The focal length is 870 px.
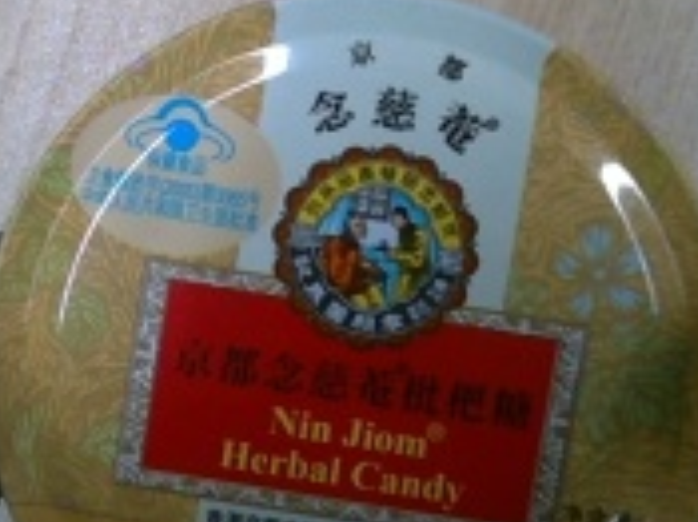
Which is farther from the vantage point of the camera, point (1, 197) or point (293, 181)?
point (1, 197)

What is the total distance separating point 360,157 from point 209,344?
19mm

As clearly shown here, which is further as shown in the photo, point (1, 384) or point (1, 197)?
point (1, 197)

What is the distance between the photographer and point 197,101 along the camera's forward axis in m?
0.068

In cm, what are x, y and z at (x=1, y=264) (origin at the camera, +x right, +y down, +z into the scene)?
(-2.9, 0.0, 7.0)

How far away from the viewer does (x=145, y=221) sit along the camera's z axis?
69 mm

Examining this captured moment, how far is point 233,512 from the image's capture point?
0.233 feet

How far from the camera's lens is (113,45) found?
0.318 feet

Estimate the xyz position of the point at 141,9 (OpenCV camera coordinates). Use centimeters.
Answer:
(-2.4, -2.9, 9.7)

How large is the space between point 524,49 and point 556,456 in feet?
0.108

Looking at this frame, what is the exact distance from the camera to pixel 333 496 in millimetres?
72

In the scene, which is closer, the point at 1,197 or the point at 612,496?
the point at 612,496

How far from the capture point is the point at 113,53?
9.7 centimetres

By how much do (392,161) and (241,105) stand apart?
0.013 meters

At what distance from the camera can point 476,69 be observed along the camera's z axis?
0.229ft

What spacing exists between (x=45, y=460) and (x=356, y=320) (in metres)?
0.028

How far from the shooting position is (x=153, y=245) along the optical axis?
69mm

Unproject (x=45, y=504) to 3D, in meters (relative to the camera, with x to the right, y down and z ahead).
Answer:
(-0.025, 0.020, 0.070)

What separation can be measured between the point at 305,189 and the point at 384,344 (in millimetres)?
14

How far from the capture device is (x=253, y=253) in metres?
0.069
